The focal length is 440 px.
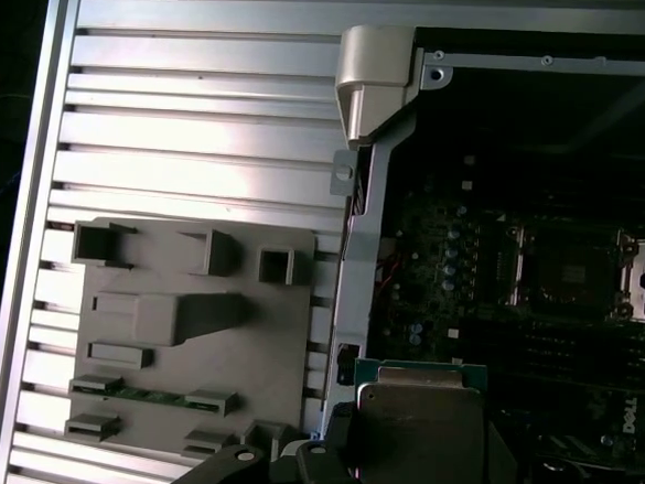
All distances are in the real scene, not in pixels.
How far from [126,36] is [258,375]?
0.34 m

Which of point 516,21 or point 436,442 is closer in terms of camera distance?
point 436,442

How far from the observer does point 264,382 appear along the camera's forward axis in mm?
354

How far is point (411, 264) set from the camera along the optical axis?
33.5 centimetres

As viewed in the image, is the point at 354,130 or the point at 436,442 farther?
the point at 354,130

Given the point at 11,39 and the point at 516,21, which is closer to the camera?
the point at 516,21

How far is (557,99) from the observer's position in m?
0.24

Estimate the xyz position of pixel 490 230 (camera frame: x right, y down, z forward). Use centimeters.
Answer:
(12.5, -0.8, 33.0)

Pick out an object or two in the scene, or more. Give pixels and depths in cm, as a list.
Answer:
- cpu (417, 428): 13.8 cm

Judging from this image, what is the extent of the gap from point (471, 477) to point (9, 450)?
427 mm

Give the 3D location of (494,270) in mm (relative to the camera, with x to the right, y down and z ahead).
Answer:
(128, 22, 327)

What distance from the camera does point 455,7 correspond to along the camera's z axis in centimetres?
37.4

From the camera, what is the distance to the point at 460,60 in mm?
208

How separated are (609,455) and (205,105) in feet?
1.38

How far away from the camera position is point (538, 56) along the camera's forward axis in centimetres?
20.4

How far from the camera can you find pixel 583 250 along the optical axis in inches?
12.63

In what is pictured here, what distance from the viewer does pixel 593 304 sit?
0.32m

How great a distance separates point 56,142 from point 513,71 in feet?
1.29
